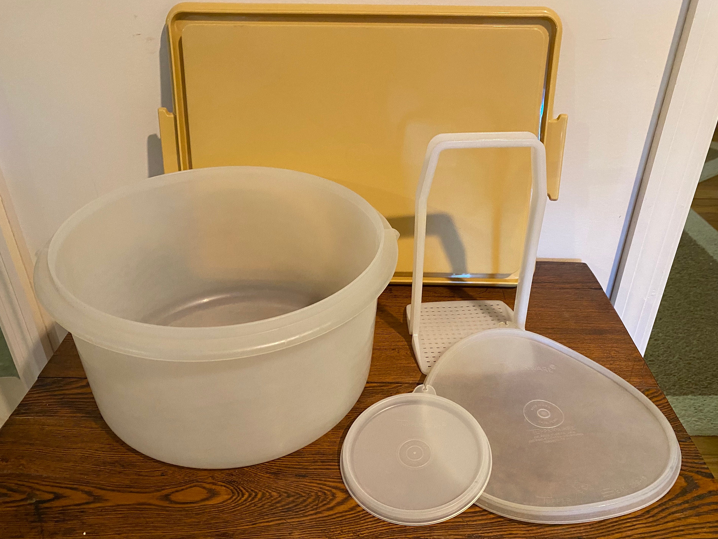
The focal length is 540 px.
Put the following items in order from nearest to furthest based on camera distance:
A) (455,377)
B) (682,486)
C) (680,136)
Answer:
1. (682,486)
2. (455,377)
3. (680,136)

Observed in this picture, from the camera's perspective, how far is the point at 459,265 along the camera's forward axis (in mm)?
688

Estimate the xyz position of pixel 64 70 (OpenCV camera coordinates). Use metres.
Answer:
(-0.34, -0.23, 0.64)

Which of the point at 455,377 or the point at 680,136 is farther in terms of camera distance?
the point at 680,136

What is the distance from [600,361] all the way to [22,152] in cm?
74

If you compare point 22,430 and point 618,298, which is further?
point 618,298

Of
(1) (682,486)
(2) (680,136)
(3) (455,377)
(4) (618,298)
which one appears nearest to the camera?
(1) (682,486)

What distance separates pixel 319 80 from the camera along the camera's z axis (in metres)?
0.60

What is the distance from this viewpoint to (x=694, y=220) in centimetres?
170

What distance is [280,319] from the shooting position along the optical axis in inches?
15.3

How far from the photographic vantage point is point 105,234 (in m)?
0.55

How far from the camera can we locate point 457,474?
1.48 feet

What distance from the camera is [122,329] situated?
38 cm

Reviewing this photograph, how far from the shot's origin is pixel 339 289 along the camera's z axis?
608 mm

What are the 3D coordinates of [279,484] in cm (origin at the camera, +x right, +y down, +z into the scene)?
(-7, 18, 46)

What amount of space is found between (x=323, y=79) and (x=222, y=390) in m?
0.37

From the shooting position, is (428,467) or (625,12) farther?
(625,12)

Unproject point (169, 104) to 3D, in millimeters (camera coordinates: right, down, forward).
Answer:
(-227, -197, 655)

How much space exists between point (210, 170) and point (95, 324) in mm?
259

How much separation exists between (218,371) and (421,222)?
256mm

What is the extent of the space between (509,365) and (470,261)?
0.54ft

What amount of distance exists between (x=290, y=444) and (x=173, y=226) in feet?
0.94

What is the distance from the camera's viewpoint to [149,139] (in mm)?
677
